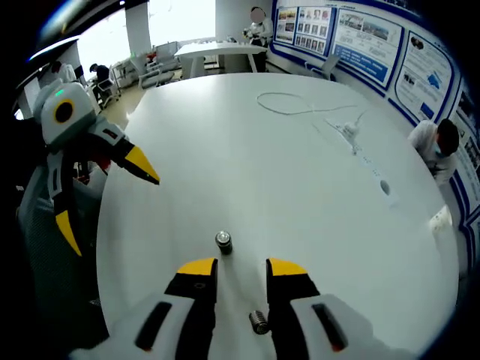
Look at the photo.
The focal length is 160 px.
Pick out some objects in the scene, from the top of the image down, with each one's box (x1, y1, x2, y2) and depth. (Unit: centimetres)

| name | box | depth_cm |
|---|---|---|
| office chair | [304, 54, 340, 81] | 169.4 |
| office chair | [130, 54, 174, 89] | 163.9 |
| white desk | [98, 74, 458, 359] | 26.8 |
| small metal cylinder | [215, 231, 232, 255] | 14.3 |

